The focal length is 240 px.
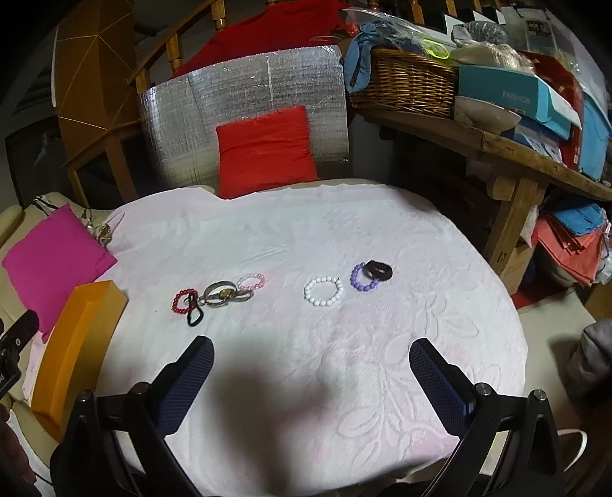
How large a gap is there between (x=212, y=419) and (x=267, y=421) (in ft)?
0.249

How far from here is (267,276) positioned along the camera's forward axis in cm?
42.2

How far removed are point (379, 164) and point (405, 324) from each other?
102.3 cm

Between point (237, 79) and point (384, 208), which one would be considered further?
point (237, 79)

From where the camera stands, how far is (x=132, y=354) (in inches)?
12.34

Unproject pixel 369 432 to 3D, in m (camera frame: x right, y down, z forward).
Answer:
(0.070, 0.191, 0.219)

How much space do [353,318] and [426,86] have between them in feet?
2.325

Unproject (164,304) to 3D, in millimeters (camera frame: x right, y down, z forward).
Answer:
(-285, 71, 400)

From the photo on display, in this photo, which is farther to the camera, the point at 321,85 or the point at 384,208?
the point at 321,85

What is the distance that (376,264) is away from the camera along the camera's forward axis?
1.334 feet

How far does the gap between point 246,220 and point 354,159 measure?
739 mm

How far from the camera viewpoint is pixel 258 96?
0.834m

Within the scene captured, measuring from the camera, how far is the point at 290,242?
499 millimetres

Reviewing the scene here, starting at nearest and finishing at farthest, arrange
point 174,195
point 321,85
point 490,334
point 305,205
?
1. point 490,334
2. point 305,205
3. point 174,195
4. point 321,85

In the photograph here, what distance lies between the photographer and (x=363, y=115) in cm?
90.0

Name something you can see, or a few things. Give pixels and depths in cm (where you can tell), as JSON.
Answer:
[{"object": "desk", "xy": [383, 382], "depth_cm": 26.1}, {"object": "wicker basket", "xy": [406, 82], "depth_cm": 50.0}, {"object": "metal wristwatch", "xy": [221, 293], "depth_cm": 39.9}, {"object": "pink bead bracelet", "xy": [251, 282]}, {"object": "red bead bracelet", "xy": [183, 302]}, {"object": "purple bead bracelet", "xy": [362, 277]}]

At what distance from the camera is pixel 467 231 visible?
70.2cm

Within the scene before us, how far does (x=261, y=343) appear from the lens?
0.320 metres
